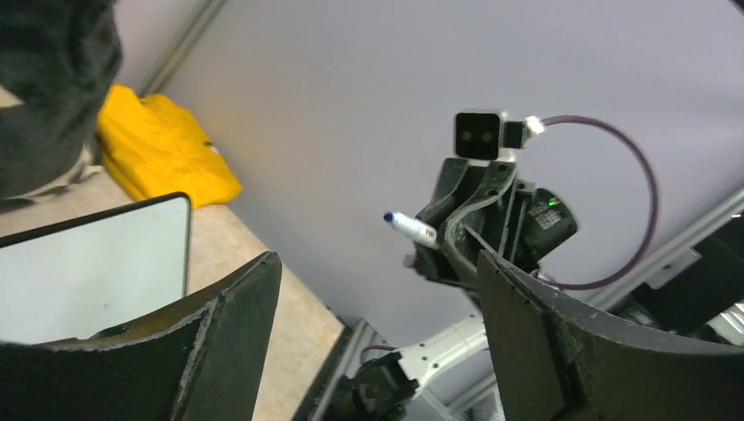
Input: Tool tip moves 30 millimeters along its heading. Still short of the whiteboard at 94,267 afterwards? Yes or no?
Output: Yes.
Input: How far to the side of the end effector does the whiteboard at 94,267 lie in millimetres? Digits only. Positive means right.
Output: -225
Input: Is the white marker less than 100 millimeters from the gripper's fingertips? Yes or no?
Output: Yes.
